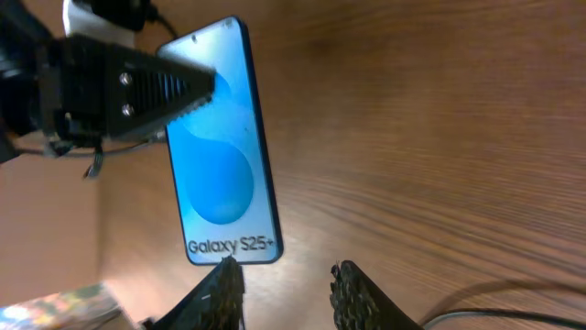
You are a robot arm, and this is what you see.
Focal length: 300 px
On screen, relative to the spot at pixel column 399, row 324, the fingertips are higher.
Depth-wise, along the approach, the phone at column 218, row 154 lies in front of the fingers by 10.7 centimetres.
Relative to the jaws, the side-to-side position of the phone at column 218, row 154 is 4.7 centimetres to the left.
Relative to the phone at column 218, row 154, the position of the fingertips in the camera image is lower.
